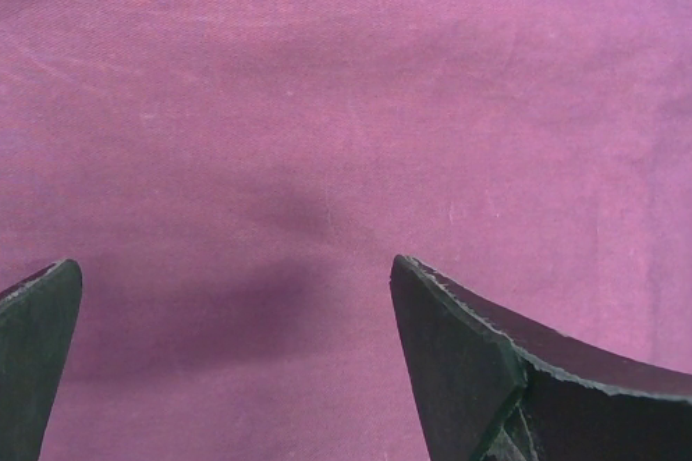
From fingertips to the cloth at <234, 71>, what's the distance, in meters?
0.063 m
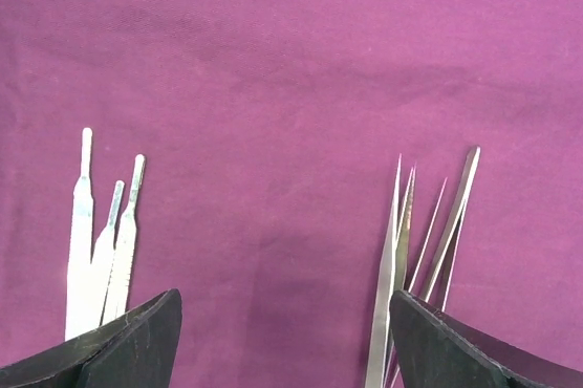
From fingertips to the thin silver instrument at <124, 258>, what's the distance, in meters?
0.096 m
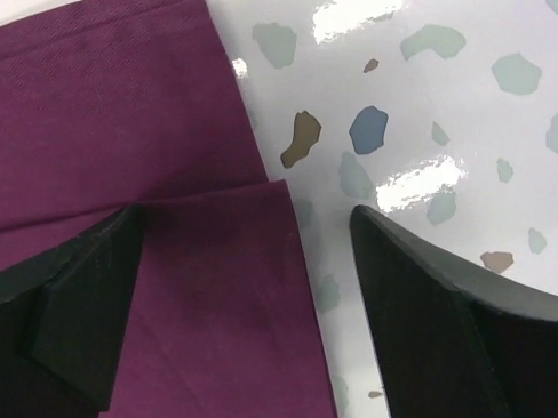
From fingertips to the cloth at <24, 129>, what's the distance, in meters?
0.079 m
